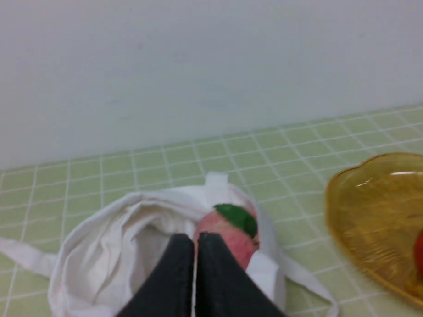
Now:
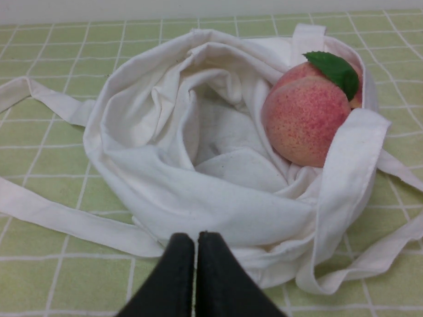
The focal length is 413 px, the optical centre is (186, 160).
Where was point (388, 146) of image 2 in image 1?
[295, 255]
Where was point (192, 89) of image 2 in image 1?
[133, 238]
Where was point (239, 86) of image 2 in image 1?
[172, 221]
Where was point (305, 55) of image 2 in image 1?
[215, 206]
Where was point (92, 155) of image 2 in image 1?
[56, 311]
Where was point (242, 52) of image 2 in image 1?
[169, 200]
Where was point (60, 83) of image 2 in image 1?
[17, 230]
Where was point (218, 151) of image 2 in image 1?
hidden
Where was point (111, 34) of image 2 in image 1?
[58, 174]
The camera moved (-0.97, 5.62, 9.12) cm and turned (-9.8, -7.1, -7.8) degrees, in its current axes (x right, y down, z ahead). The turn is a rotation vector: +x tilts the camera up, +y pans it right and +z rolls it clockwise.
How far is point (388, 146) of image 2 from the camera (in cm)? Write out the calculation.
Match in image 1: (295, 255)
Lens distortion: small
Corrected for the turn = (295, 255) rotated by (9.8, 7.1, 7.8) degrees = (338, 203)
Disparity in y = 203 − 146 = 57 px
Pixels from centre = 203 − 160 = 43 px
Depth = (focal length × move down − pixels from centre × move ahead) ÷ disparity = (413 × 5.62 − 43 × 9.12) ÷ 57 = (2321.06 − 392.16) ÷ 57 = 1928.9 ÷ 57 = 33.8 cm
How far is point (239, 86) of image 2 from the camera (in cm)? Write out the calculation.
Match in image 1: (172, 221)
Lens distortion: small
Corrected for the turn = (172, 221) rotated by (9.8, 7.1, 7.8) degrees = (220, 151)
Disparity in y = 151 − 86 = 65 px
Pixels from centre = 151 − 160 = -9 px
Depth = (focal length × move down − pixels from centre × move ahead) ÷ disparity = (413 × 5.62 − (-9) × 9.12) ÷ 65 = (2321.06 − (-82.08)) ÷ 65 = 2403.14 ÷ 65 = 37.0 cm
